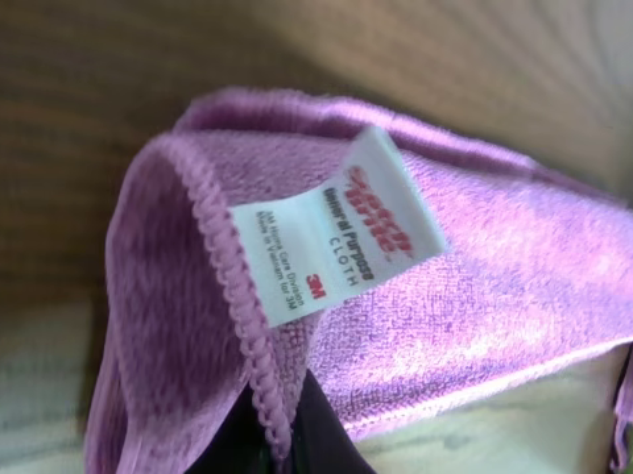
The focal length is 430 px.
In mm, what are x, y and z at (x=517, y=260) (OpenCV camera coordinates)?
(83, 10, 184)

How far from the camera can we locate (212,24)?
104 mm

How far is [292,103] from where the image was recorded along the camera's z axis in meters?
0.119

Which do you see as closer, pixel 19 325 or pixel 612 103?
pixel 19 325

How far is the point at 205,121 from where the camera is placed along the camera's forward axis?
4.14 inches

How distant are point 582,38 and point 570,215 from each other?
10.2 cm

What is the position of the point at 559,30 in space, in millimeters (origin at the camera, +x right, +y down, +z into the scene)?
(120, -102, 222)

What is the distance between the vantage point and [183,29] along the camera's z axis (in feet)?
0.328

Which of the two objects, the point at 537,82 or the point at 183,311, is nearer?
the point at 183,311

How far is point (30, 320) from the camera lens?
0.090 meters

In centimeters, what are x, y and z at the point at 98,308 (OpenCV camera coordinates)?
(-5.3, 1.7, 9.9)

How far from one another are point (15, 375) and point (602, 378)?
1.507ft

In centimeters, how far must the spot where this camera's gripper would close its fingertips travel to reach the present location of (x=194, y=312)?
2.5

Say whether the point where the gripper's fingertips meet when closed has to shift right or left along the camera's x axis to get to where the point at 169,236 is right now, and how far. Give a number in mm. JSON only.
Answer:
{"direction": "left", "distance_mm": 22}

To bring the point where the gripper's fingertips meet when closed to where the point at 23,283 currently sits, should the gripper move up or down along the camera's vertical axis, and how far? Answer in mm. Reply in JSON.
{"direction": "up", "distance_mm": 24}

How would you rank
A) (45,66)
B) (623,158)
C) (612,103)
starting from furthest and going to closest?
(623,158)
(612,103)
(45,66)

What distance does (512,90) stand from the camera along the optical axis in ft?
0.669

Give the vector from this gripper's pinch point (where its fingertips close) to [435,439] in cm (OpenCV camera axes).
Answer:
(7.0, 7.0, 12.9)

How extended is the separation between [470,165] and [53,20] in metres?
0.157

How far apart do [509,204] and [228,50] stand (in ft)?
0.423

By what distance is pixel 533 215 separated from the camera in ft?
0.630

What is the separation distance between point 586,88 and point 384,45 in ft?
0.570

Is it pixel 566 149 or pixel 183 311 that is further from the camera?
pixel 566 149

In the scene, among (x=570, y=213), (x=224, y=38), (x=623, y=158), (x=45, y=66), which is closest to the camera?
(x=45, y=66)

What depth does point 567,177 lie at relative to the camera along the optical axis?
0.264 m

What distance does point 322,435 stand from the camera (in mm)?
63
